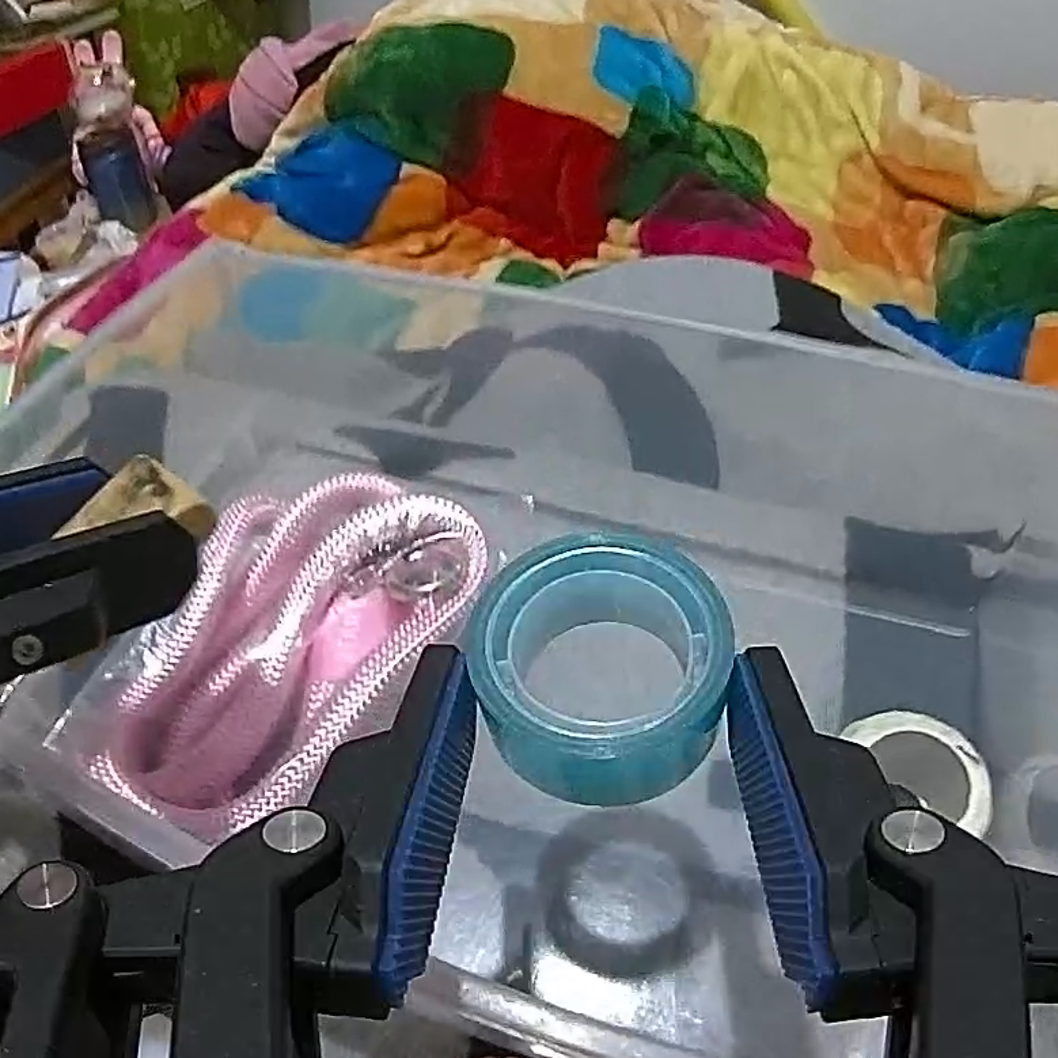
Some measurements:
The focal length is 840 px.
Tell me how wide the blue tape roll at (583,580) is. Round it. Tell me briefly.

Probably around 4 centimetres.

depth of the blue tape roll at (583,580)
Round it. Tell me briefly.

Somewhere near 13 centimetres.

